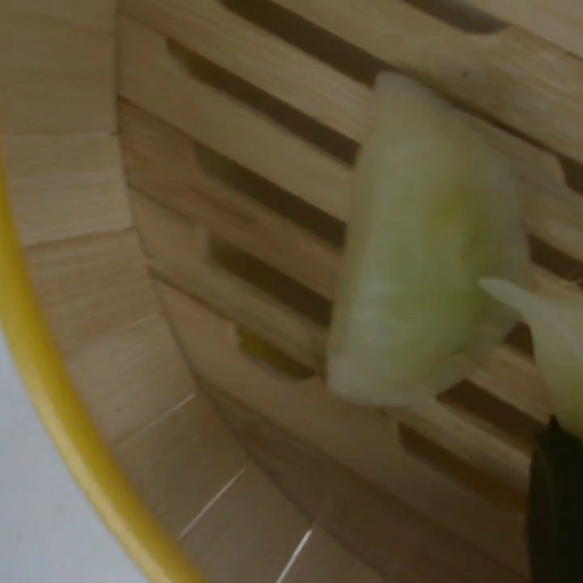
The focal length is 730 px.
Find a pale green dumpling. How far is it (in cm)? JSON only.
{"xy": [436, 233], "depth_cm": 12.3}
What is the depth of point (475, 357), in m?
0.138
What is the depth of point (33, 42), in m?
0.141
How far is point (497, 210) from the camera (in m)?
0.124
